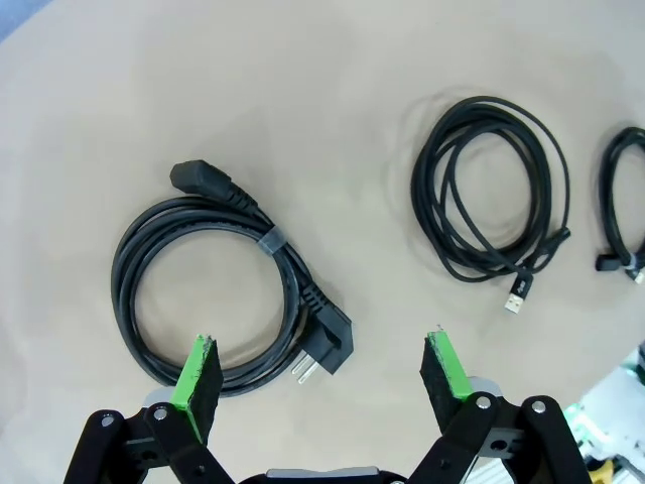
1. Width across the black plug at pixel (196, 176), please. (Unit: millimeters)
17
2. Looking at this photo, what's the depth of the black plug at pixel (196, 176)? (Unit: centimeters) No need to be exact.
20
